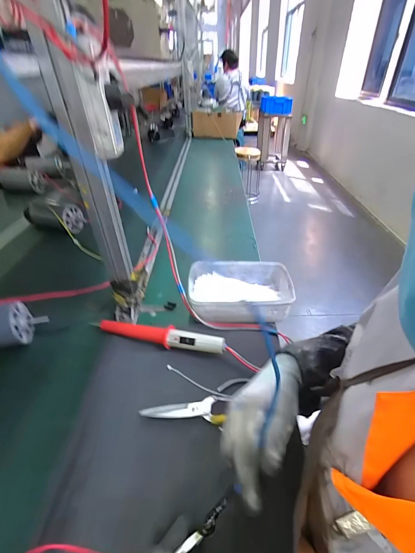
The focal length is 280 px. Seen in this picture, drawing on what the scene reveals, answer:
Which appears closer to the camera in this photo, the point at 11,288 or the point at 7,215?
the point at 11,288

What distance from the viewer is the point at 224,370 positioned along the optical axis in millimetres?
484

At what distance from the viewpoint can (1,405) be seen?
0.47 metres

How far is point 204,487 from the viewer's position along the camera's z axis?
1.080 feet

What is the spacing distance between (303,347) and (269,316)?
231 millimetres

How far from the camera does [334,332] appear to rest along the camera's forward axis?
0.39 metres

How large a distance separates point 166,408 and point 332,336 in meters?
0.28

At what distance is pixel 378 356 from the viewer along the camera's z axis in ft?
0.71

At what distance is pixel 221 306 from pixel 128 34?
1443 mm

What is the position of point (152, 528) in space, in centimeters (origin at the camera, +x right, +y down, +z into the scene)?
(-6.3, 30.0, 30.1)

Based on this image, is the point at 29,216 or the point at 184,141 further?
the point at 184,141

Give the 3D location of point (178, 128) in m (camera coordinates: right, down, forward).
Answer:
(-0.166, -0.994, 2.196)

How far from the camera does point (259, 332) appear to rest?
1.870ft

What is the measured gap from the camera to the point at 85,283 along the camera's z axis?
3.524 ft

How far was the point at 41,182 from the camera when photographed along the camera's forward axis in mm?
1245

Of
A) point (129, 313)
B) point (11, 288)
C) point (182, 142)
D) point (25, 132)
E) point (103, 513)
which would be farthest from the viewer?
point (182, 142)

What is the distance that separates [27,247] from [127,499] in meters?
0.87

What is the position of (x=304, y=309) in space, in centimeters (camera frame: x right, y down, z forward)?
(61.5, 22.6, 166.9)

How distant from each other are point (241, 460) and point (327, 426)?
8.7 centimetres

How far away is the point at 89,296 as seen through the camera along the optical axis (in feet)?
2.24

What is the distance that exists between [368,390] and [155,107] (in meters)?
2.80

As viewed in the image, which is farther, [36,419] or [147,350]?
[147,350]

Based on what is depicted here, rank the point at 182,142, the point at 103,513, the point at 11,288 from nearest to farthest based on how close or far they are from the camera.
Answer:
1. the point at 103,513
2. the point at 11,288
3. the point at 182,142
